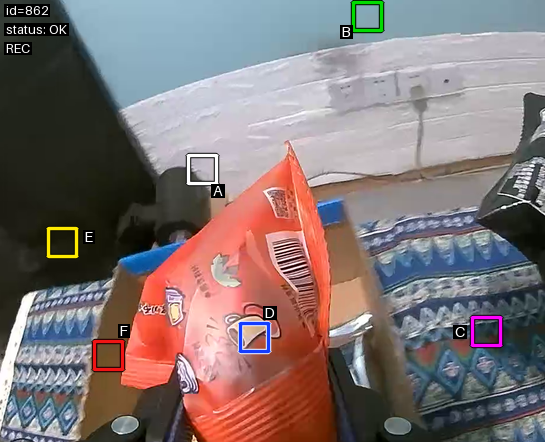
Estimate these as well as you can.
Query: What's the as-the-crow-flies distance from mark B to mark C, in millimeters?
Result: 697 mm
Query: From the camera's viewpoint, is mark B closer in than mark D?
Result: No
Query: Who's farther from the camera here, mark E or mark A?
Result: Mark A
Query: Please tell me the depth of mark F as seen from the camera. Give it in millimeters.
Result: 275 mm
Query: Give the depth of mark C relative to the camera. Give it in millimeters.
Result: 288 mm
